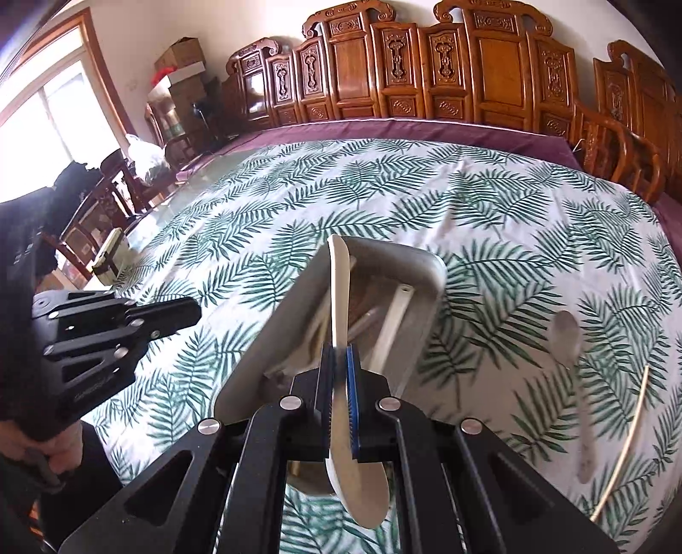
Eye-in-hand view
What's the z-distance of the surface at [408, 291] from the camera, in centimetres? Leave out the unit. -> 24.7
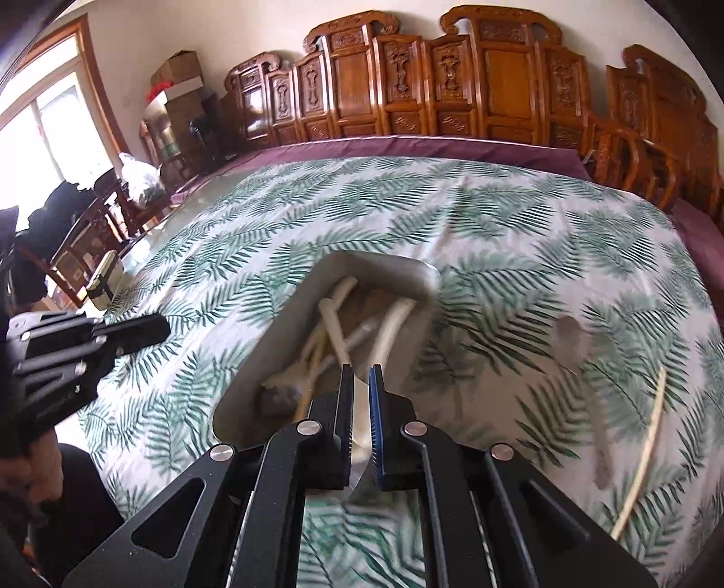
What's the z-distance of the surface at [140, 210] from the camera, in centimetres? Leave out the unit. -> 126.4
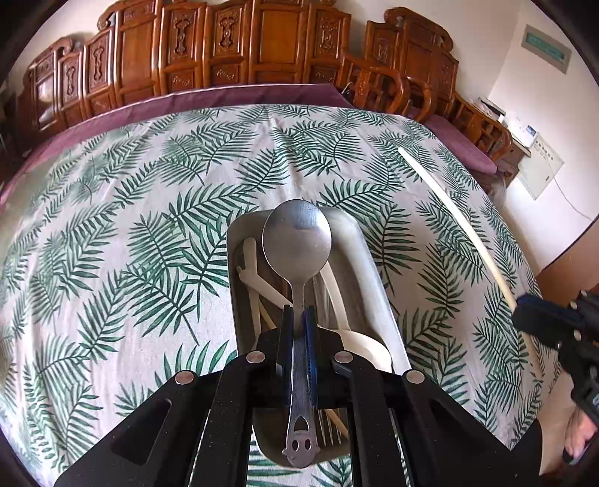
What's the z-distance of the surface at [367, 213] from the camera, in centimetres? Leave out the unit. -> 29.8
